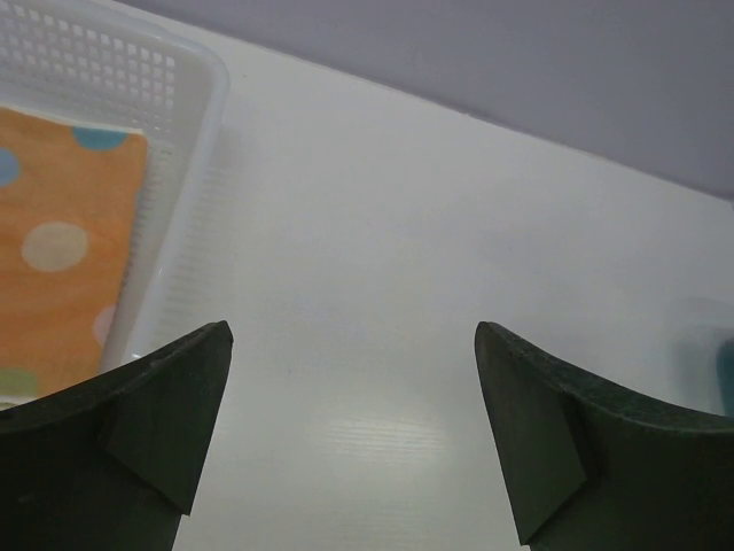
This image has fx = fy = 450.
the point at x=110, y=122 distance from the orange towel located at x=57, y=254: 15.3 cm
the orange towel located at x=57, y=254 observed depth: 35.6 cm
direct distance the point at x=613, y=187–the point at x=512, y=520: 49.1 cm
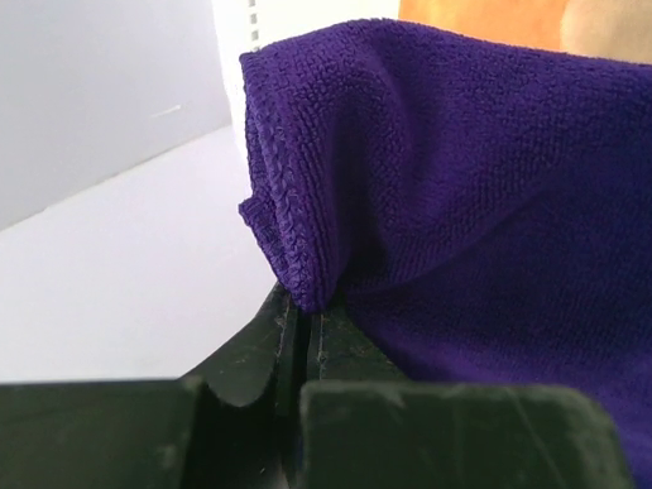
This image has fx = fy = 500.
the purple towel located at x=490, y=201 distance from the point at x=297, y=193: 5.2 cm
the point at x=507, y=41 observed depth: 23.6 cm
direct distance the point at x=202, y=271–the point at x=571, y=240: 32.2 cm
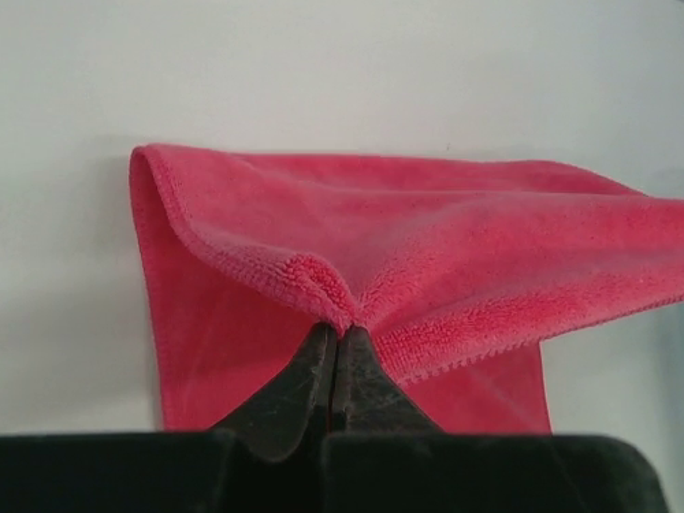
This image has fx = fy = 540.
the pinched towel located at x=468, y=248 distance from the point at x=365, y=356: 10.6 cm
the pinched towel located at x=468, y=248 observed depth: 20.7 cm
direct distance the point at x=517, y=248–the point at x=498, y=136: 20.7 cm
